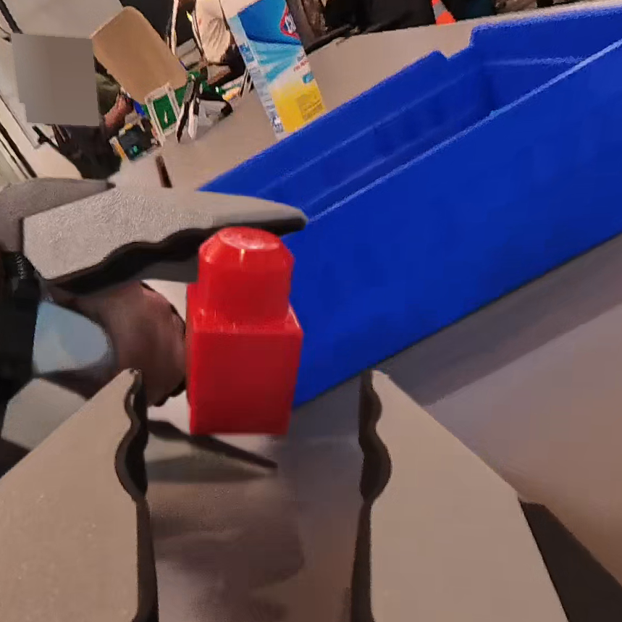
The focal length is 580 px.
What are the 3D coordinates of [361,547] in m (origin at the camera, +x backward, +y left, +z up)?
(-0.080, -0.007, -0.035)

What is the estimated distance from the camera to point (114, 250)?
0.19m

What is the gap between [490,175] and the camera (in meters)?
0.33

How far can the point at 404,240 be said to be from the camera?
12.93 inches

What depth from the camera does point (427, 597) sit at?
0.235 feet

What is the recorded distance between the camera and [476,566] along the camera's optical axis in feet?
0.25

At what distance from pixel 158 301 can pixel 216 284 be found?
104mm

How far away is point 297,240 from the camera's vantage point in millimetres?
308

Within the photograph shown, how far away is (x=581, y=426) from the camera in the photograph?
0.26m

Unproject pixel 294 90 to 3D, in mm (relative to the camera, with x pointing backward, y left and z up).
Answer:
(-936, 31, 307)

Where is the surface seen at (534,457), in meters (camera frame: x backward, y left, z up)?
(-0.251, -0.094, -0.065)

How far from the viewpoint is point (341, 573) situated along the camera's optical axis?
0.772 ft

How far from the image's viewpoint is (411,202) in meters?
0.32
